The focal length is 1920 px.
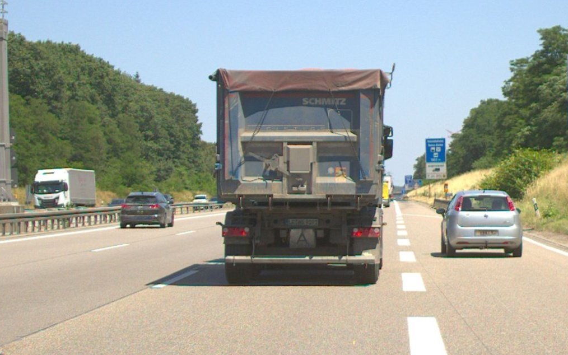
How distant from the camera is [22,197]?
7077cm

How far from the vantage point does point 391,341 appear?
63.0 feet

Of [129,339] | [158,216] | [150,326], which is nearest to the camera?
[129,339]

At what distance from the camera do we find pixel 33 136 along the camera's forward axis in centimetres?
7210

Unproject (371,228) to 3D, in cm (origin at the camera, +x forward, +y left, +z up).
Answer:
(2870, -131, -77)

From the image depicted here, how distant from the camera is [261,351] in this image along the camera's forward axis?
18010mm

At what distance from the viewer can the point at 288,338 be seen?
19.6 meters

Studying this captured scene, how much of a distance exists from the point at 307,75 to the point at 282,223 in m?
2.33

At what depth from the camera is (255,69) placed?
92.2 ft

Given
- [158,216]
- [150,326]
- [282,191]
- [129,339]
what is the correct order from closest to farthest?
[129,339]
[150,326]
[282,191]
[158,216]

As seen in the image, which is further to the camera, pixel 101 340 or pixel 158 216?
pixel 158 216

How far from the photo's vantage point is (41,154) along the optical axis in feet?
235

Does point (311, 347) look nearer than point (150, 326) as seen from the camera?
Yes

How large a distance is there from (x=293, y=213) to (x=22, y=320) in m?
7.51

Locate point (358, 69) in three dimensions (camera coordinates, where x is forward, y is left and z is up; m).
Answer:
(28.05, -1.08, 1.57)

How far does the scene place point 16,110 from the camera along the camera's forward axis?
7080 cm

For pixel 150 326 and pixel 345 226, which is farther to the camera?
pixel 345 226

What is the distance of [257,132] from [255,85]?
2.28 ft

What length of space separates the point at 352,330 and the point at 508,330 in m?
1.69

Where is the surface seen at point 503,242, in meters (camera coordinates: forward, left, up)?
(40.46, -4.65, -1.37)

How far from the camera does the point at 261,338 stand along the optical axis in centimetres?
1959

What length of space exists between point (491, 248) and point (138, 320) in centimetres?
1929

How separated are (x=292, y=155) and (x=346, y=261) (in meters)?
1.75
